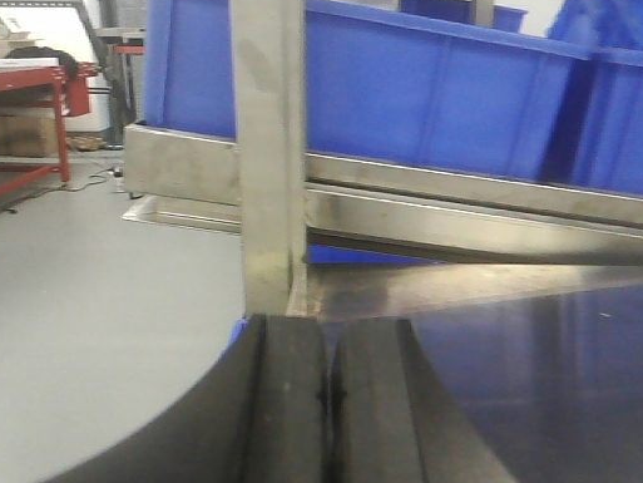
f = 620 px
**am i right that the spot at pixel (307, 363) is further from camera than the spot at pixel (293, 75)
a) No
b) Yes**
a

**Distance of the spot at pixel (307, 363) relative to the spot at pixel (146, 313)?
a) 303.6 centimeters
b) 213.0 centimeters**
b

**What is the depth value of the spot at pixel (433, 422)?
a) 17.1 centimeters
b) 8.6 centimeters**
b

**Which is closer to where the photo was taken from, the spot at pixel (260, 163) or the spot at pixel (415, 326)?
a) the spot at pixel (260, 163)
b) the spot at pixel (415, 326)**
b

